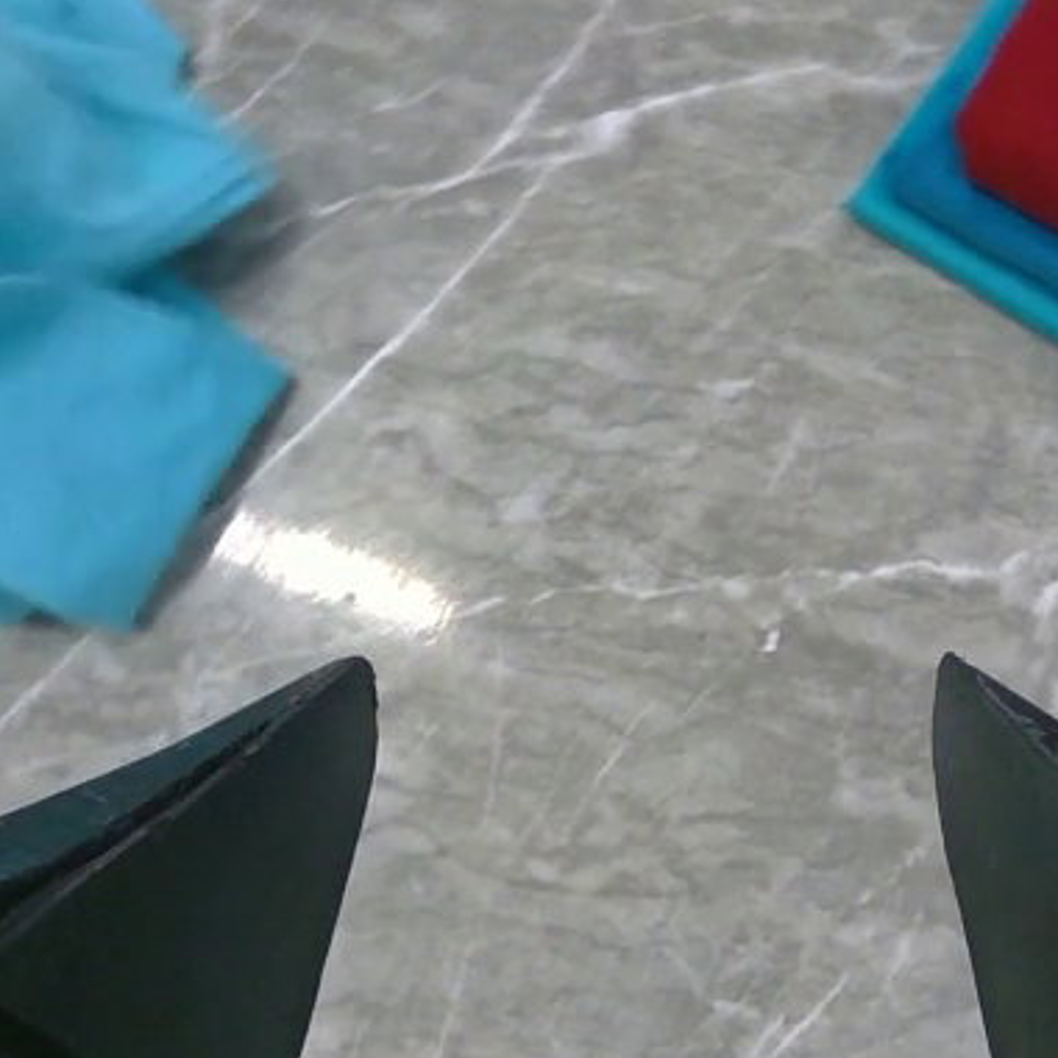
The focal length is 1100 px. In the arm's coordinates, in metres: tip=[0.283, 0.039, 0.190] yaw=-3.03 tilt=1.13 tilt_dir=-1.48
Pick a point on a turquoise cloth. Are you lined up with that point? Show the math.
Turquoise cloth: pixel (12, 410)
Going straight down, the gripper lands at: (647, 767)
Error right in the image ≈ -0.181 m
Error up in the image ≈ 0.095 m
Image right, in the arm's axes = (cos(yaw), sin(yaw)) = (cos(-3.03), sin(-3.03)) = (-0.994, -0.111)
Image up, in the arm's axes = (-sin(yaw), cos(yaw)) = (0.111, -0.994)
Move = error right × image right + error up × image up = -0.181 × (-0.994, -0.111) + 0.095 × (0.111, -0.994) = (0.190, -0.074) m
Goal = tip + move = (0.283, 0.039) + (0.190, -0.074) = (0.473, -0.035) m
Length of the move = √(0.190² + (-0.074)²) = 0.204 m
Lined up (within 0.02 m)? 0.204 ≥ 0.02, so no
